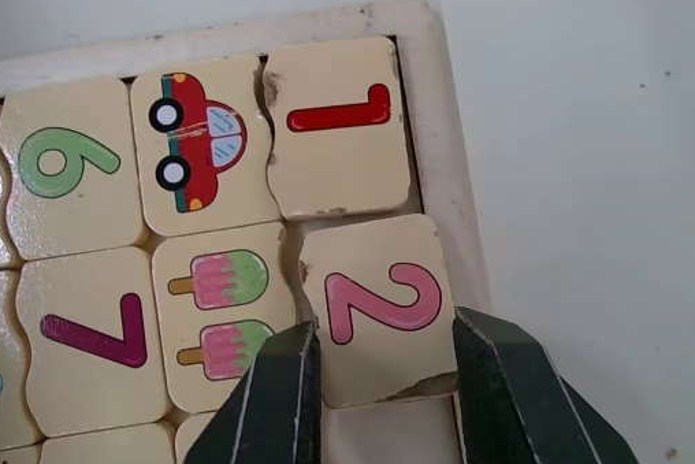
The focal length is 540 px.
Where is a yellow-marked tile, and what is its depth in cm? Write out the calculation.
Pixel: (86, 305)
Edge pixels: (78, 255), (101, 427)
Size in the image = √((101 - 78)² + (427 - 255)²) = 174 px
Actual size ≈ 3.5 cm
Depth = focal length × actual size / size in the image = 540 × 3.5 / 174 = 10.9 cm
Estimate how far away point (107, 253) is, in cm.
10.9
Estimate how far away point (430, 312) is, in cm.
9.8
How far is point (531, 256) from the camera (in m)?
0.111
